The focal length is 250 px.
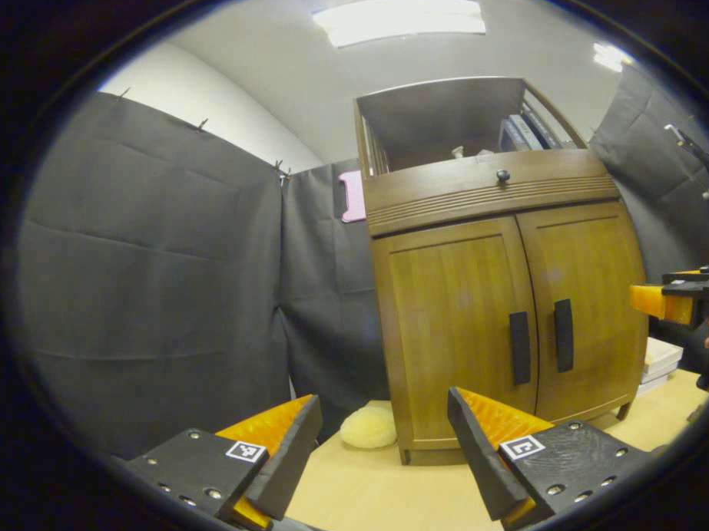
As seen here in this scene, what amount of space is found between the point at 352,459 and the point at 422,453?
189 millimetres

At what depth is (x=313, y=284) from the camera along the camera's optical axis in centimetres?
114.4

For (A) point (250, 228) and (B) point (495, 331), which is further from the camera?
(A) point (250, 228)

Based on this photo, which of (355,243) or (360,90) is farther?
(360,90)

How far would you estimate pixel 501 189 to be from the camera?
40.6 cm

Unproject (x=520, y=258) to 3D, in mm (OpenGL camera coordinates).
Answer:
(293, 16, -365)

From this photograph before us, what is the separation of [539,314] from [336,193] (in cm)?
116.9

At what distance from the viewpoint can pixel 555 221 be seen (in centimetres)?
34.3

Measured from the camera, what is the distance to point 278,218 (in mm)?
1318

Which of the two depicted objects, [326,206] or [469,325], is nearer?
[469,325]

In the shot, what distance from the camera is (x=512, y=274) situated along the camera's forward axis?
367mm

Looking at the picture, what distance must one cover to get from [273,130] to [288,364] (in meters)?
2.632

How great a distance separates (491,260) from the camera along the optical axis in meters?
0.389

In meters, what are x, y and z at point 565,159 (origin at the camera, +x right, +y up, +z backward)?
(0.463, 0.282, -0.348)

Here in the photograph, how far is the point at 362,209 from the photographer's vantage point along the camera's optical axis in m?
1.184

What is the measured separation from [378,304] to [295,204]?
3.545 ft

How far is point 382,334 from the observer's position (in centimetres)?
44.8
